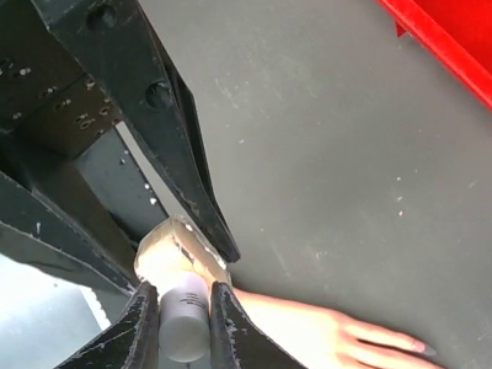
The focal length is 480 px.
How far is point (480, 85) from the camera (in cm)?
30.5
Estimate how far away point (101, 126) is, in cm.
19.8
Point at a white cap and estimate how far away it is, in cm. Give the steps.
Location: (182, 311)
Opposite edges: (160, 318), (208, 318)
Span in the image = 208 - 160 = 48 px
Actual span: about 1.1 cm
Depth = focal length * actual span / span in the image = 480 * 1.1 / 48 = 11.0 cm
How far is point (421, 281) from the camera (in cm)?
38.6
